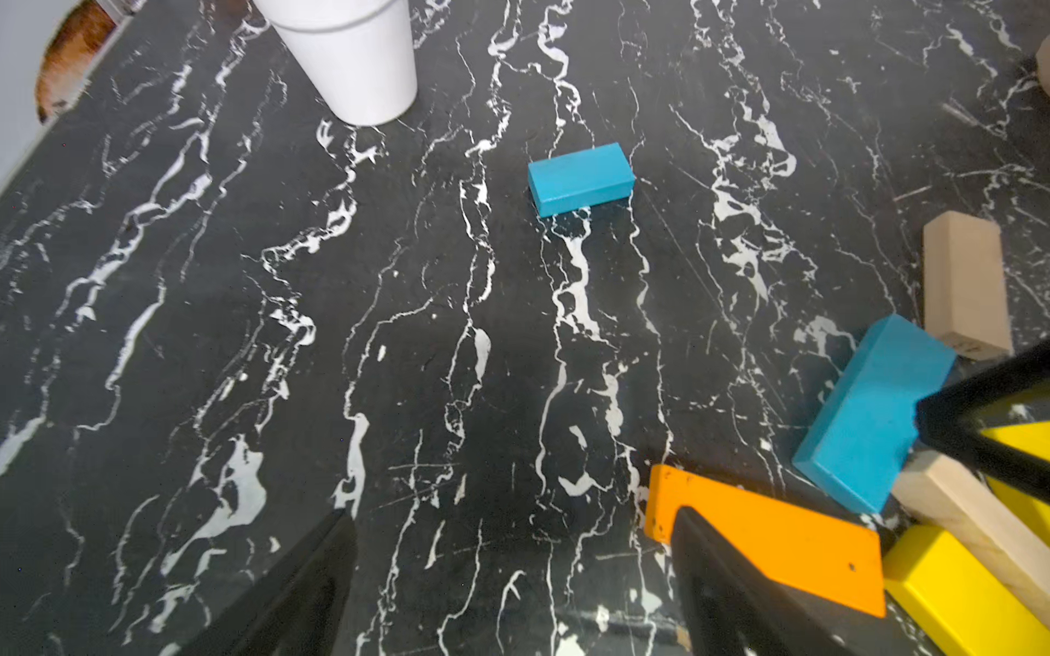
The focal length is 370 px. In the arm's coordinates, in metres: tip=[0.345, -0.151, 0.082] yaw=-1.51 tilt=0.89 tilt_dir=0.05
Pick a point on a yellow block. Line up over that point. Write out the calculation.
Yellow block: pixel (938, 602)
Spot straight below the gripper: (512, 513)
Error right in the picture ≈ 0.156 m
Error up in the picture ≈ -0.028 m
Picture right, in the arm's axes = (cos(yaw), sin(yaw)) = (cos(-1.51), sin(-1.51)) = (0.061, -0.998)
Picture up, in the arm's axes = (-sin(yaw), cos(yaw)) = (0.998, 0.061)
Move = error right × picture right + error up × picture up = 0.156 × (0.061, -0.998) + (-0.028) × (0.998, 0.061) = (-0.018, -0.157) m
Target = tip + move = (0.345, -0.151) + (-0.018, -0.157) = (0.327, -0.308) m
Distance to move = √((-0.018)² + (-0.157)²) = 0.158 m
Lined up to begin with (within 0.02 m)? 0.158 ≥ 0.02, so no
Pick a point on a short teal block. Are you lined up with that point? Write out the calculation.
Short teal block: pixel (851, 456)
Spot straight below the gripper: (512, 513)
Error right in the picture ≈ 0.140 m
Error up in the picture ≈ 0.020 m
Picture right, in the arm's axes = (cos(yaw), sin(yaw)) = (cos(-1.51), sin(-1.51)) = (0.061, -0.998)
Picture up, in the arm's axes = (-sin(yaw), cos(yaw)) = (0.998, 0.061)
Move = error right × picture right + error up × picture up = 0.140 × (0.061, -0.998) + 0.020 × (0.998, 0.061) = (0.029, -0.139) m
Target = tip + move = (0.345, -0.151) + (0.029, -0.139) = (0.374, -0.290) m
Distance to move = √(0.029² + (-0.139)²) = 0.142 m
Lined up (within 0.02 m)? 0.142 ≥ 0.02, so no
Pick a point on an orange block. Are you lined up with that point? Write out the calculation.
Orange block: pixel (815, 552)
Spot straight below the gripper: (512, 513)
Error right in the picture ≈ 0.116 m
Error up in the picture ≈ -0.013 m
Picture right, in the arm's axes = (cos(yaw), sin(yaw)) = (cos(-1.51), sin(-1.51)) = (0.061, -0.998)
Picture up, in the arm's axes = (-sin(yaw), cos(yaw)) = (0.998, 0.061)
Move = error right × picture right + error up × picture up = 0.116 × (0.061, -0.998) + (-0.013) × (0.998, 0.061) = (-0.006, -0.117) m
Target = tip + move = (0.345, -0.151) + (-0.006, -0.117) = (0.339, -0.268) m
Distance to move = √((-0.006)² + (-0.117)²) = 0.117 m
Lined up (within 0.02 m)? 0.117 ≥ 0.02, so no
